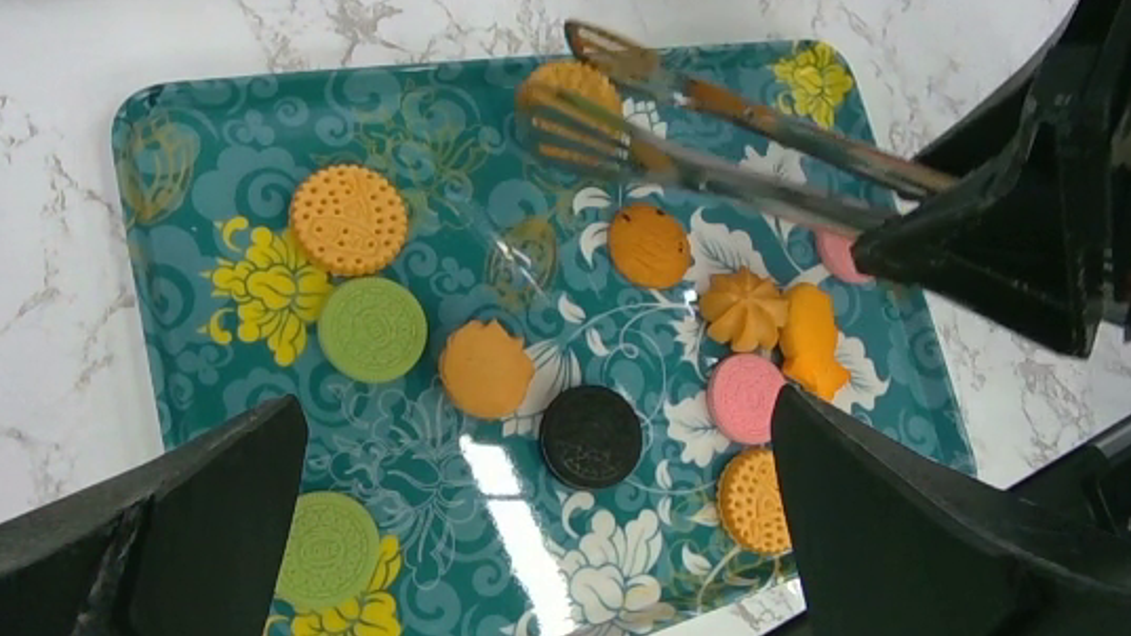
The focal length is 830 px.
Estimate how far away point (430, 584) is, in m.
0.333
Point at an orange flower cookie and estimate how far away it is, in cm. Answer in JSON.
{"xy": [485, 369], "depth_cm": 34.4}
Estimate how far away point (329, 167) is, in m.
0.356
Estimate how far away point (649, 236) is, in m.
0.395
